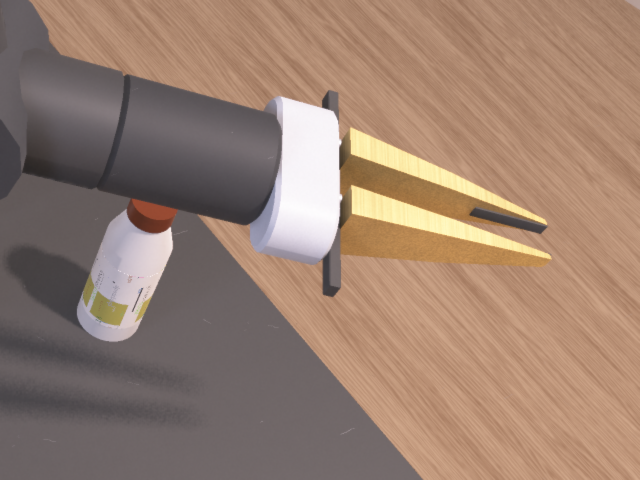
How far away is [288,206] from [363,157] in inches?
2.25

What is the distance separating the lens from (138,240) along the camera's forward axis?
79.1 cm

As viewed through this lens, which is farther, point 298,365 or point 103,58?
point 103,58

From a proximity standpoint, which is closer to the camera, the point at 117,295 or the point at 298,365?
the point at 117,295

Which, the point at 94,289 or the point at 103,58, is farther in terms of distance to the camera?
the point at 103,58

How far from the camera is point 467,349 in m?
1.962

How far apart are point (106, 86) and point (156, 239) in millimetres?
242

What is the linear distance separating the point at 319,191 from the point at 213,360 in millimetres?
317

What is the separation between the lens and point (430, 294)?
6.597ft

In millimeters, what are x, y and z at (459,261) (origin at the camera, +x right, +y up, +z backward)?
(71, -11, -641)

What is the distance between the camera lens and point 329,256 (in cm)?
59.2

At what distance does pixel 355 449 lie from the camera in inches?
34.44

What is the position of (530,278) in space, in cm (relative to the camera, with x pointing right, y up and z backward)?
(35.6, -6.5, -212.5)

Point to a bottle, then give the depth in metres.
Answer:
(126, 271), 0.804 metres

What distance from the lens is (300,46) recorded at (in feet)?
7.565

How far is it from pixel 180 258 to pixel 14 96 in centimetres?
40.0

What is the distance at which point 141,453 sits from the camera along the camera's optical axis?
81.0 cm

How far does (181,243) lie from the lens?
3.082 feet
